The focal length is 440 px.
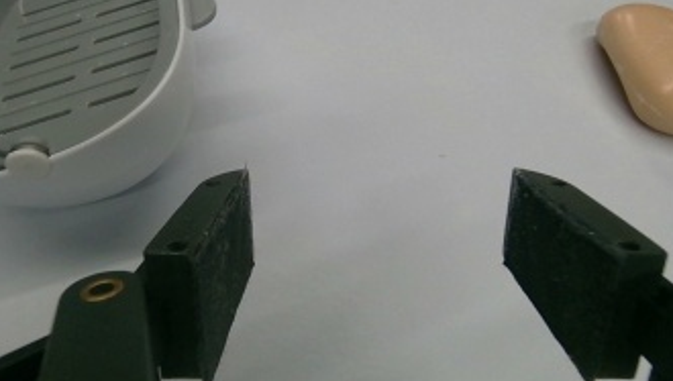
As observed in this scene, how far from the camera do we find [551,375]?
0.483ft

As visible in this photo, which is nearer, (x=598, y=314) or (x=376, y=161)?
(x=598, y=314)

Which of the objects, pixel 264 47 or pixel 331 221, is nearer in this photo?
pixel 331 221

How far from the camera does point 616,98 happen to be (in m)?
0.229

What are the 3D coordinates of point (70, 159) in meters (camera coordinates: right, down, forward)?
(-0.073, -0.008, 0.119)

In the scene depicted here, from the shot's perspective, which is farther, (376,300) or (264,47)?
(264,47)

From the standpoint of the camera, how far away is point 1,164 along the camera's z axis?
116 mm

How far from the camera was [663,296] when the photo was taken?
67 mm

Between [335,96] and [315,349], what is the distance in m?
0.116

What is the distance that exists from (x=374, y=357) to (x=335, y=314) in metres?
0.019

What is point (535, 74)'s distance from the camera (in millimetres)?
234

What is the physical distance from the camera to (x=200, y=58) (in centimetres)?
21.5

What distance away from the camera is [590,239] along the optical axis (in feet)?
0.240

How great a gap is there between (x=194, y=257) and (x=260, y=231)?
3.93 inches

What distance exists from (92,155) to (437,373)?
0.406 ft

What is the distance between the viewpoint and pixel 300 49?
22.6 centimetres

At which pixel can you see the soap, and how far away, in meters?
(671, 70), 0.211 meters

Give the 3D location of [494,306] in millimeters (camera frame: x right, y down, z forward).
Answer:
(56, 41, 159)
